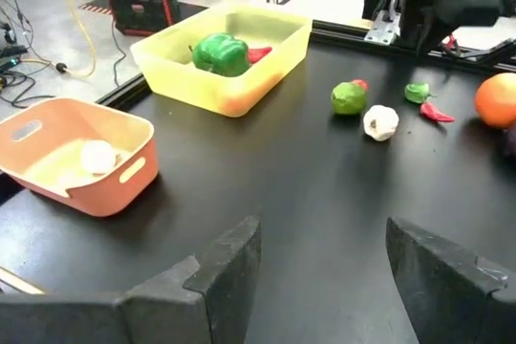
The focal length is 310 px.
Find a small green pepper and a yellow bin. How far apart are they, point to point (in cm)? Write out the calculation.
Small green pepper: at (416, 90), depth ≈ 46.7 cm
Yellow bin: at (261, 25), depth ≈ 59.1 cm
Offset in the image plane ≈ 29.5 cm
Depth offset = 59.1 - 46.7 = 12.4 cm
Distance = √(offset in the image plane² + depth offset²) = √(29.5² + 12.4²) = 32.0 cm
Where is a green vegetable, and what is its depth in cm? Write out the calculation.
Location: (221, 52)
Opposite edges: (196, 46), (249, 62)
Apparent size = √((249 - 196)² + (62 - 46)²) = 55 px
Actual size ≈ 7.8 cm
Depth = focal length × actual size / apparent size = 310 × 7.8 / 55 = 44.0 cm
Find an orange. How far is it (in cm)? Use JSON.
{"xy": [507, 94], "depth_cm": 40.0}
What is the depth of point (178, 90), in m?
0.443
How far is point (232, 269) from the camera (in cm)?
7.3
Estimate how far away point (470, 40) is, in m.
0.627
